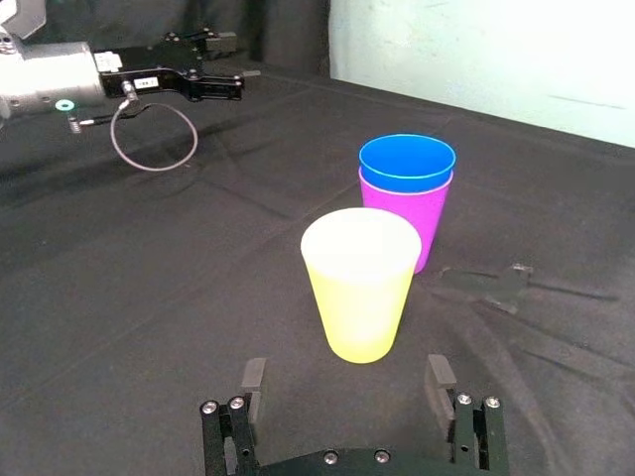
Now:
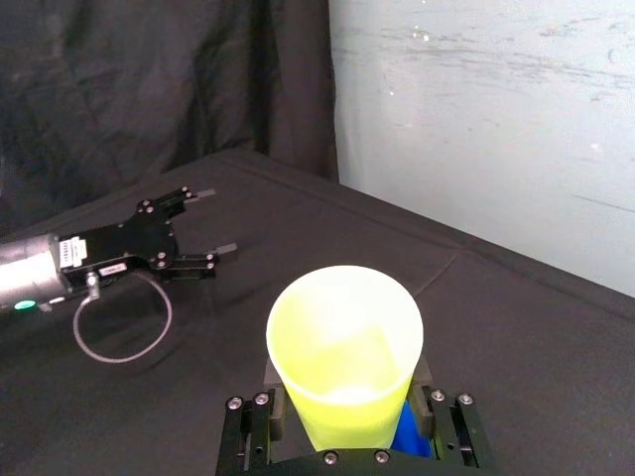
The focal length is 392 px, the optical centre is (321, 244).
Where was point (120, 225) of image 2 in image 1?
[149, 48]
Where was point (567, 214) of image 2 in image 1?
[542, 115]
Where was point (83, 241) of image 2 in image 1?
[117, 55]
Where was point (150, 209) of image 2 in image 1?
[176, 39]
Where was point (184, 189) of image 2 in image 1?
[205, 30]
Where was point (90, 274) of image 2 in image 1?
[126, 82]
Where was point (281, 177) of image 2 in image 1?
[279, 75]
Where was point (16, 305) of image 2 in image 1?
[57, 104]
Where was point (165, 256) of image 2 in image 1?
[196, 71]
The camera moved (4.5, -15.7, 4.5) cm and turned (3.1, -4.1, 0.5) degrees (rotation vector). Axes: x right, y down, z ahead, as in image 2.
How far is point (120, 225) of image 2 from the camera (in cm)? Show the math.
Same point in image 1: (149, 48)
Lens distortion: small
With the camera's turn undone = (149, 48) rotated by (-3.1, 4.1, -0.5) degrees = (184, 80)
Disparity in y = 80 - 225 = -145 px
Pixels from centre = 80 - 244 = -164 px
Depth = (focal length · move down - pixels from centre · move ahead) / disparity = (392 · (-15.7) - (-164) · 4.5) / (-145) = (-6154.4 - (-738)) / (-145) = -5416.4 / (-145) = 37.4 cm
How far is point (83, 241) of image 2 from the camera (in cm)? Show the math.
Same point in image 1: (117, 55)
Lens distortion: small
With the camera's turn undone = (117, 55) rotated by (-3.1, 4.1, -0.5) degrees = (154, 88)
Disparity in y = 88 - 241 = -153 px
Pixels from centre = 88 - 244 = -156 px
Depth = (focal length · move down - pixels from centre · move ahead) / disparity = (392 · (-15.7) - (-156) · 4.5) / (-153) = (-6154.4 - (-702)) / (-153) = -5452.4 / (-153) = 35.6 cm
